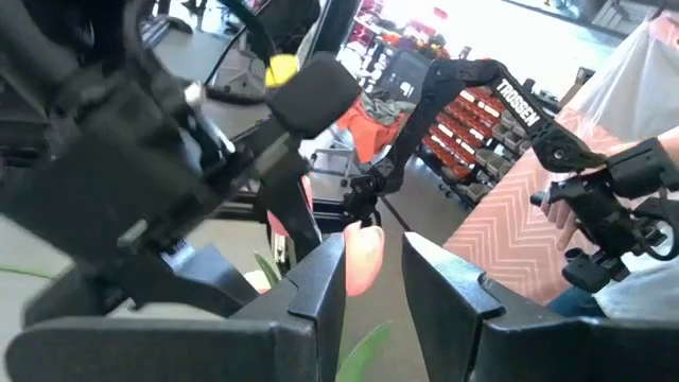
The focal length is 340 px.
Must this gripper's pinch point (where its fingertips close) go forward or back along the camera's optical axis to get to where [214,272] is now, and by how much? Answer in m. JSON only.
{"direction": "forward", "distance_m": 0.074}

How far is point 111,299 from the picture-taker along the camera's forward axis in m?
0.158

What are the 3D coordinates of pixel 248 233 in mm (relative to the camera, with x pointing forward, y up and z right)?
(622, -72, -169)

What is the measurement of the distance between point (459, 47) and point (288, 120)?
13.877ft

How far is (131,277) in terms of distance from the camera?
15.4 centimetres

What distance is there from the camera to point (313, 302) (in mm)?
63

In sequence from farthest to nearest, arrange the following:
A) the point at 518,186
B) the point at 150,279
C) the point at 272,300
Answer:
the point at 518,186
the point at 150,279
the point at 272,300

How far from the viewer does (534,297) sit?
175.0cm

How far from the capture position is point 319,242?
180mm

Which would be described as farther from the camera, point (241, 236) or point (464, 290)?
point (241, 236)

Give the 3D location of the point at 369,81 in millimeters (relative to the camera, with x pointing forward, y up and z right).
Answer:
(3102, 1022, 248)

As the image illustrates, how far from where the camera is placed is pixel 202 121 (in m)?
0.148

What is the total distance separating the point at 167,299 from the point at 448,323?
14.2cm

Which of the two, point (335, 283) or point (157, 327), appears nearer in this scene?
point (157, 327)

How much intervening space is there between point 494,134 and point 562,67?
40.54 inches

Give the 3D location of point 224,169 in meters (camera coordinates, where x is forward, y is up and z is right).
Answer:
(0.162, 0.012, -0.056)

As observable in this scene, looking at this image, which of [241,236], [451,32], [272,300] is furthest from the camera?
[451,32]

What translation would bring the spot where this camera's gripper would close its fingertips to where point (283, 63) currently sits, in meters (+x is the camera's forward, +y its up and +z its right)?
(0.060, 0.084, -0.039)

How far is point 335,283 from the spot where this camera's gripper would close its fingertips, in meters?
0.035

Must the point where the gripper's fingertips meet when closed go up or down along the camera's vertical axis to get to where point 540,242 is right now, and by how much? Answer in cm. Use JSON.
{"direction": "down", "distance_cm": 22.8}

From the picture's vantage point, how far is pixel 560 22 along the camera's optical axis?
4.219 meters

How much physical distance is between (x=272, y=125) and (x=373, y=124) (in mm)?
2564

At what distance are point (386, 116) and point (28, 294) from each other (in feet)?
8.525

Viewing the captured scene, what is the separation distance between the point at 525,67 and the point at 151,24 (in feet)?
11.937

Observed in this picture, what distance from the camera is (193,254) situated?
18.6cm

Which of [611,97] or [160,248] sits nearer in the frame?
[160,248]

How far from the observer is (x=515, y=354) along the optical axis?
49mm
